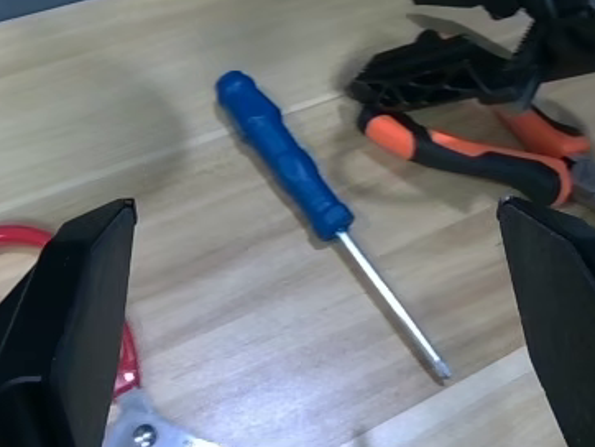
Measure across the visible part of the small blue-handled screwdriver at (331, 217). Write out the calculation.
True size ≈ 15.5 cm
Opposite edges: (223, 75), (449, 370)
Apparent size = √((449 − 223)² + (370 − 75)²) = 372 px
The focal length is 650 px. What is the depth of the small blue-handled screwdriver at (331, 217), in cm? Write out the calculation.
Depth = focal length × true size / apparent size = 650 × 15.5 / 372 = 27.1 cm
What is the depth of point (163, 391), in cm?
23.1
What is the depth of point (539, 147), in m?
0.29
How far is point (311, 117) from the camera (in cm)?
29.9
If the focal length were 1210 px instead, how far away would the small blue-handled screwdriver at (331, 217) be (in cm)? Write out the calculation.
Depth = focal length × true size / apparent size = 1210 × 15.5 / 372 = 50.4 cm
